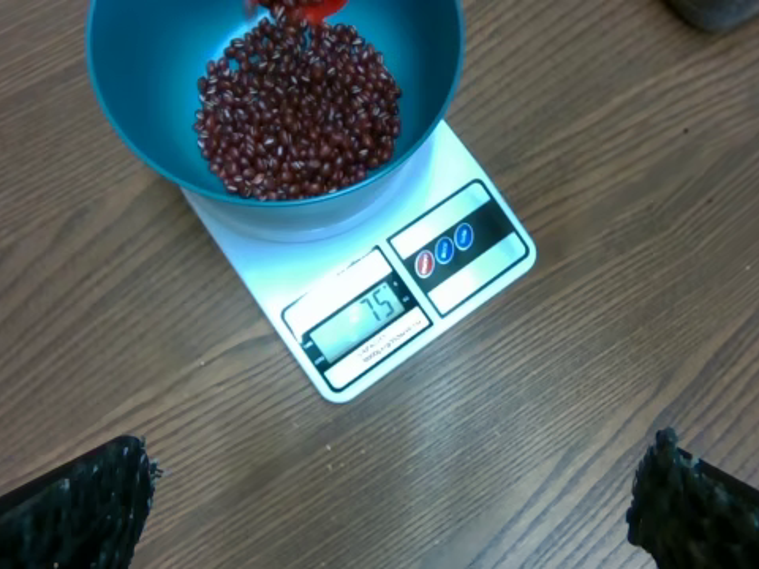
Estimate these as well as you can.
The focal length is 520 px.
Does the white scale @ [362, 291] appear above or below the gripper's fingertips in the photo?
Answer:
above
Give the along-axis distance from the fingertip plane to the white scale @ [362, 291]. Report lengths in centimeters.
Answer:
19.2 centimeters
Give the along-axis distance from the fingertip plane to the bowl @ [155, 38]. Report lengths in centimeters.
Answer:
22.0 centimeters
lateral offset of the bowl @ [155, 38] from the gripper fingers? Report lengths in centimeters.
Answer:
12.7 centimeters left
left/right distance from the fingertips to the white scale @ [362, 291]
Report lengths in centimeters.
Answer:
2.2 centimeters left
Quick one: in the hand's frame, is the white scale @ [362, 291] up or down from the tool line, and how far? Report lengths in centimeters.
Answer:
6.0 centimeters down
